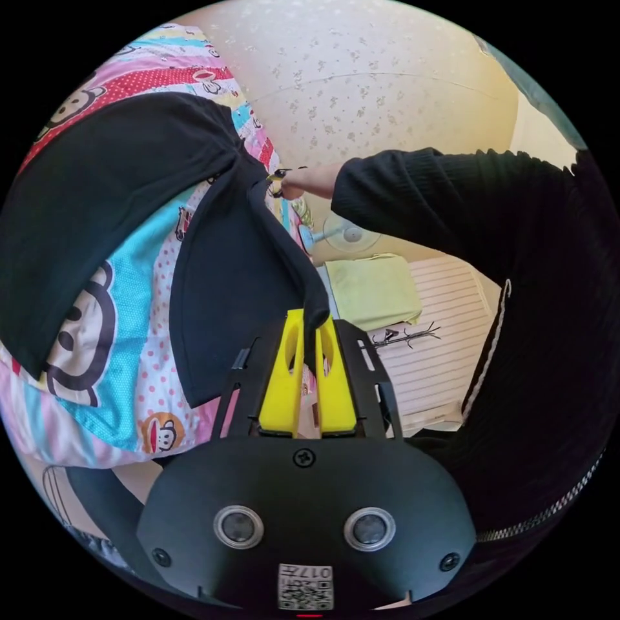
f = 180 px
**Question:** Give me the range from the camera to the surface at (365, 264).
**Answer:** 231.9 centimeters

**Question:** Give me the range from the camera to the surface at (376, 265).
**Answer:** 230.3 centimeters

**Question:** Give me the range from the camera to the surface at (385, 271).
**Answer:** 226.8 centimeters

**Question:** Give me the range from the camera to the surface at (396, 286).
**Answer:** 219.1 centimeters

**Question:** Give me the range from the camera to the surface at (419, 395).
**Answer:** 205.7 centimeters

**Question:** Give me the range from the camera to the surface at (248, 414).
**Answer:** 6.4 centimeters

